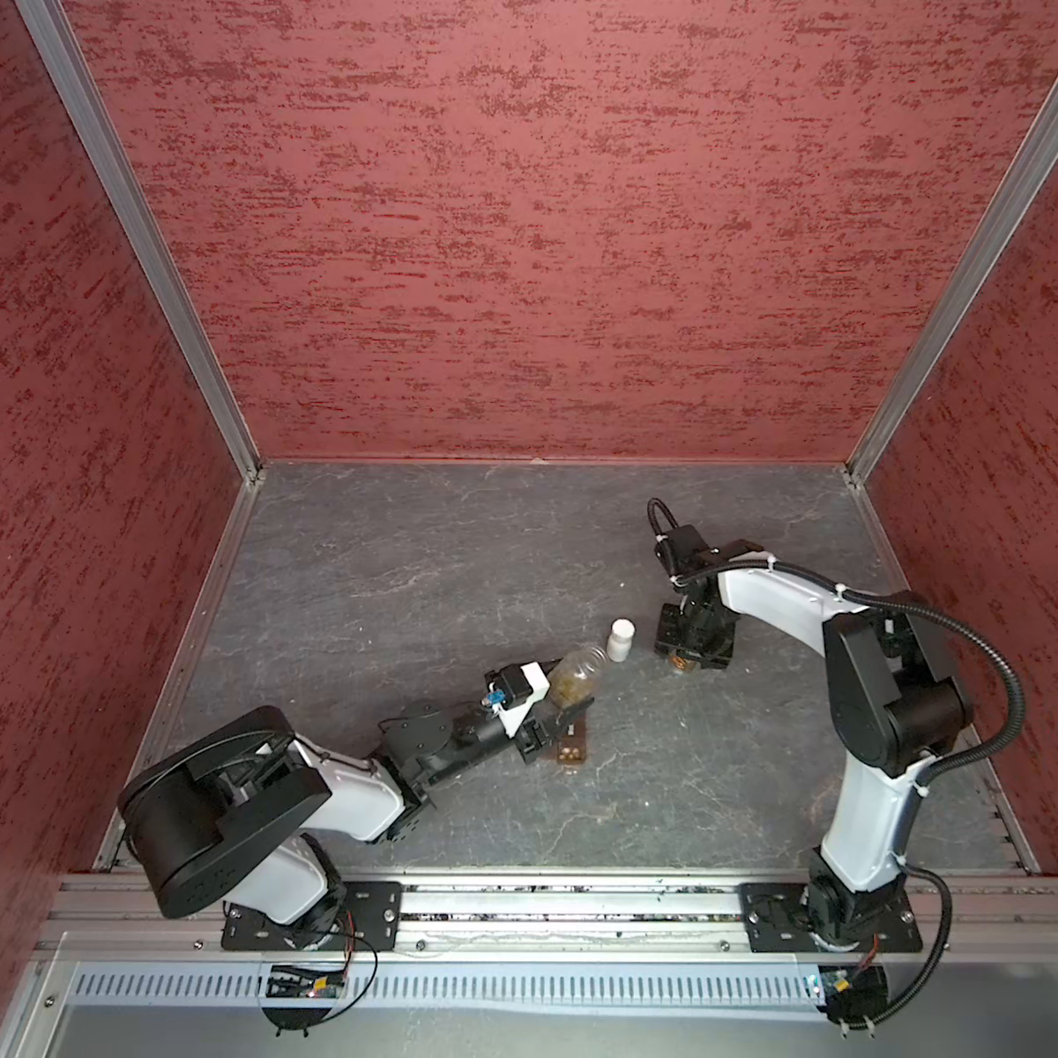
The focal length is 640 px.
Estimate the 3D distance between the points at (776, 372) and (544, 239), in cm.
46.7
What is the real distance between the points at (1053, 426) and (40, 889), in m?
1.364
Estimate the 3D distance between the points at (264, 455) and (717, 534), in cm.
89.2
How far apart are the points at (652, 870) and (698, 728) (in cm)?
20.2
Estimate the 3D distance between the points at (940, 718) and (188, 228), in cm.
108.7
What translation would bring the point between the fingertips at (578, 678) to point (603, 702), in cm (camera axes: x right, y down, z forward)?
5.0, 7.8, 17.7
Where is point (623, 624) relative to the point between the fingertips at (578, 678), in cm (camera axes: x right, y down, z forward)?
8.1, -3.5, 18.1
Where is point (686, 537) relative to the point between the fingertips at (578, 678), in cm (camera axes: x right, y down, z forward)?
14.5, -16.6, 7.0
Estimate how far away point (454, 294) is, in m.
0.989
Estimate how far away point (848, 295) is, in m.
0.988
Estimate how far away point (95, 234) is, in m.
0.836
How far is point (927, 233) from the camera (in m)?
0.920
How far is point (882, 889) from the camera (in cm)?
64.3
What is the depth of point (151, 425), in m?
0.962
